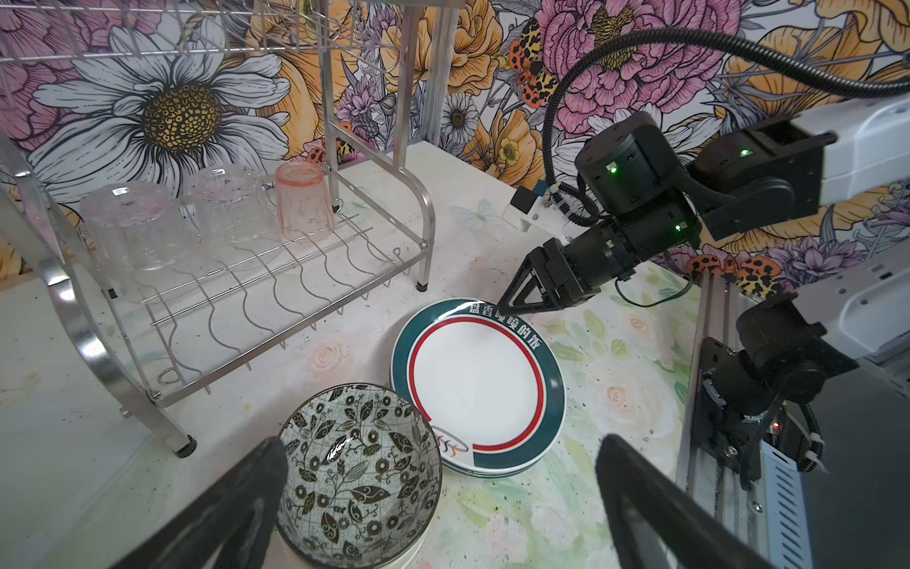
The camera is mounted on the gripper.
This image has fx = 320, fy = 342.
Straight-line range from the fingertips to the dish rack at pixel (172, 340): 0.407 m.
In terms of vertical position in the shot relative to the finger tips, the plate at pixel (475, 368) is further up.
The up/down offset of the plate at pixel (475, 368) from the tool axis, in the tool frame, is 0.187 m down.
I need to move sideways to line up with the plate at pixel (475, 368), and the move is 0.043 m right.
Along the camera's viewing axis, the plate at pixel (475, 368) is 0.395 m out.
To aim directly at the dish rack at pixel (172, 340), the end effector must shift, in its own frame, down.
